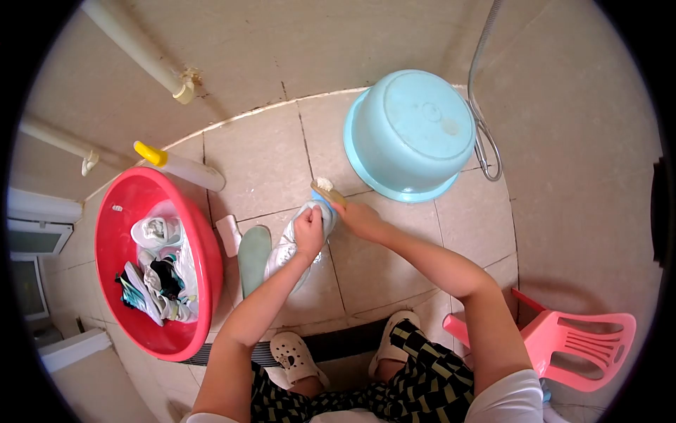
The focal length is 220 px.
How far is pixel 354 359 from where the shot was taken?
0.545 m

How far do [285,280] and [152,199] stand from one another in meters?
0.548

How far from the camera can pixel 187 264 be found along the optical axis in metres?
0.436

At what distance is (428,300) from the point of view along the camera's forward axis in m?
0.568

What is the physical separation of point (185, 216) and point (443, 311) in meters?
0.730

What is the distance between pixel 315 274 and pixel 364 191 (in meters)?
0.253

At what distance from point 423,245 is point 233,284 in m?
0.507

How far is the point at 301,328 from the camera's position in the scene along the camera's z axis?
0.546 meters

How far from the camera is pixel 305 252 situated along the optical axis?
1.428 ft

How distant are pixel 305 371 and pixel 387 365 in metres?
0.219

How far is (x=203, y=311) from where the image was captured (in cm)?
34.5

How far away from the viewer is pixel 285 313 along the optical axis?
1.801ft

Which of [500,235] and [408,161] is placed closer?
[408,161]

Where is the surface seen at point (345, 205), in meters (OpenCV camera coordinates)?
(0.015, -0.016, 0.480)

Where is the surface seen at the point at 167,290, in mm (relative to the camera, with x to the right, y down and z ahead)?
(-453, 205, 412)

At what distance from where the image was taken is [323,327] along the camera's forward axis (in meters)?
0.554

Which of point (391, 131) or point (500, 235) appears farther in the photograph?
point (500, 235)

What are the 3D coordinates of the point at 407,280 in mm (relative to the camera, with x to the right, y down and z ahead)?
(194, 191, 569)

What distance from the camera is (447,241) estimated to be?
581 mm

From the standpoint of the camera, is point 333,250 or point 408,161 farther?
point 333,250

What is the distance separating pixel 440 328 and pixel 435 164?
0.501 meters
